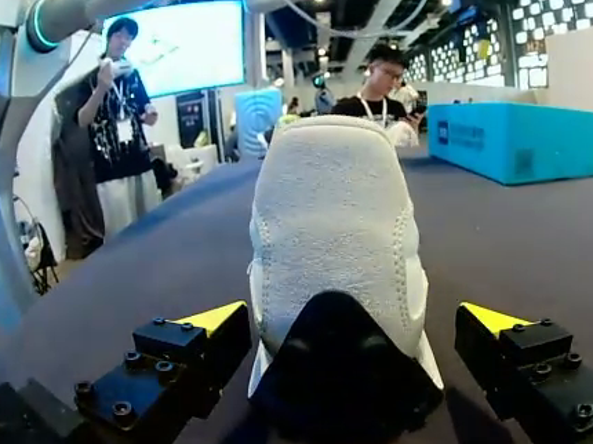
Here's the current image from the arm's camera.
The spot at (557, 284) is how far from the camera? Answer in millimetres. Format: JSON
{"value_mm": 148}
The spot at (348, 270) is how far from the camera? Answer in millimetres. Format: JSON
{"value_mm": 76}
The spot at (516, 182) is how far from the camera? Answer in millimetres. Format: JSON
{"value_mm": 379}
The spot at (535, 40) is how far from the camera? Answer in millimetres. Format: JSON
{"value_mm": 3429}
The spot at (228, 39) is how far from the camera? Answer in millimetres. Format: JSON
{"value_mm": 1671}
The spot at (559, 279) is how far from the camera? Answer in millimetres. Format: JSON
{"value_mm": 153}
